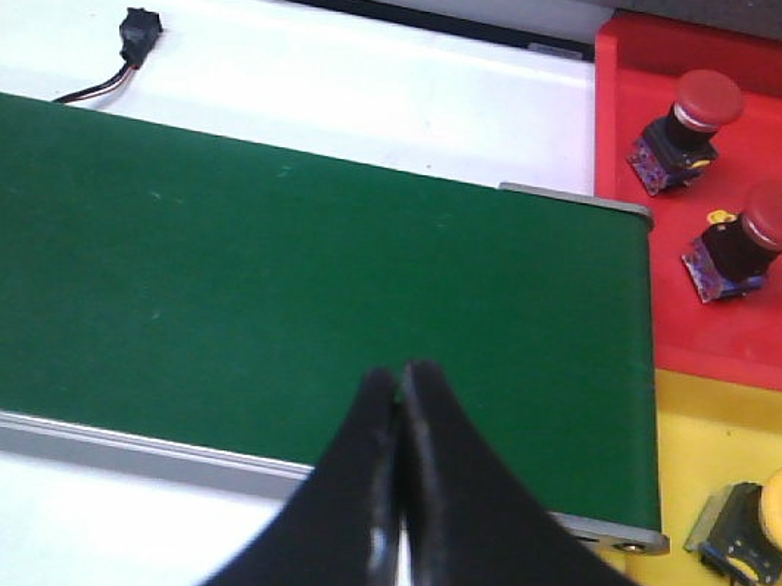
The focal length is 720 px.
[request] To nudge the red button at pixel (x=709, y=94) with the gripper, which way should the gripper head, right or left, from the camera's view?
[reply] right
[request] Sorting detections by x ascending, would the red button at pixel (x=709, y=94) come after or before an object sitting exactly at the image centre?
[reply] after
